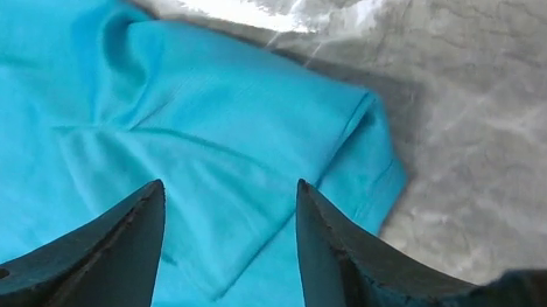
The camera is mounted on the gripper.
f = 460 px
left or right of the jaws: the teal cloth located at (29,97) Left
0.08 metres forward along the gripper axis — would that still leave it short of the teal cloth? Yes or no? Yes
